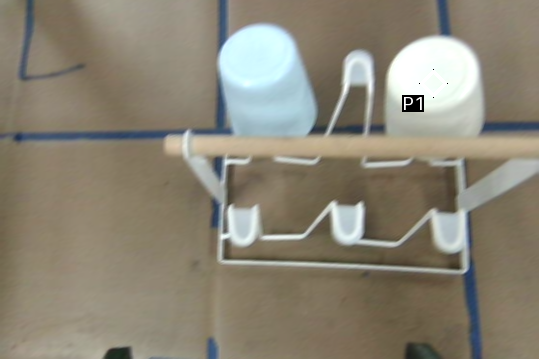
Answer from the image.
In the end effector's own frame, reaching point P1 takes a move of 12.4 cm to the right, 11.7 cm up and 15.8 cm forward.
